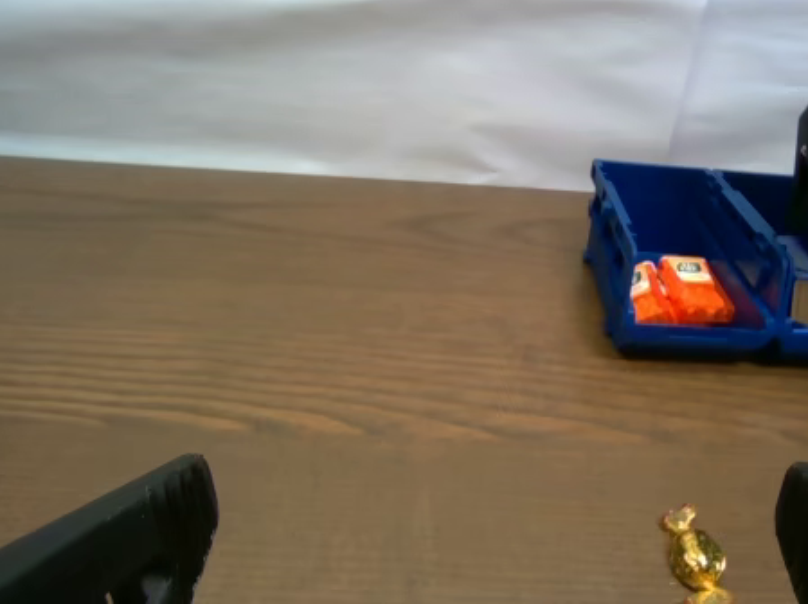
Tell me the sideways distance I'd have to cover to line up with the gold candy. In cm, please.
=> It comes to 8.7 cm to the right.
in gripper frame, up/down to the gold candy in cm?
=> 14.8 cm down.
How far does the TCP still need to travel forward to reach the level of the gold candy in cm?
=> The gold candy: 11.2 cm.
